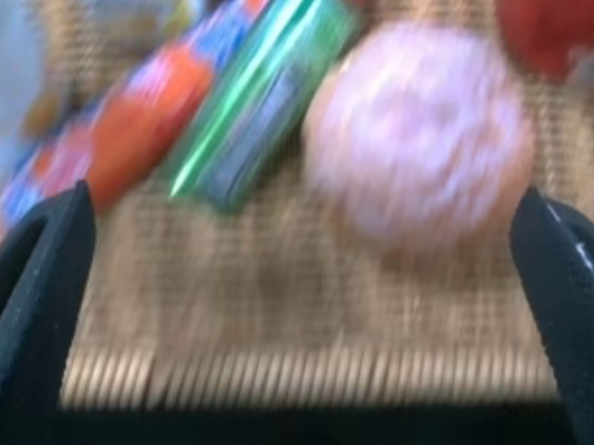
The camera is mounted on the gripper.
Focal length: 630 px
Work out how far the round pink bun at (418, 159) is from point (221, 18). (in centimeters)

roughly 8.9 centimeters

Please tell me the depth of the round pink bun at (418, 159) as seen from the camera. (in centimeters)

roughly 18.2 centimeters

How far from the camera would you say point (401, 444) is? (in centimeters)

roughly 21.7 centimeters

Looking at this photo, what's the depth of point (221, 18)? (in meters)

roughly 0.220 meters

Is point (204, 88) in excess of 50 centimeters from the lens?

nope

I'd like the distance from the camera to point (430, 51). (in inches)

roughly 7.5 inches

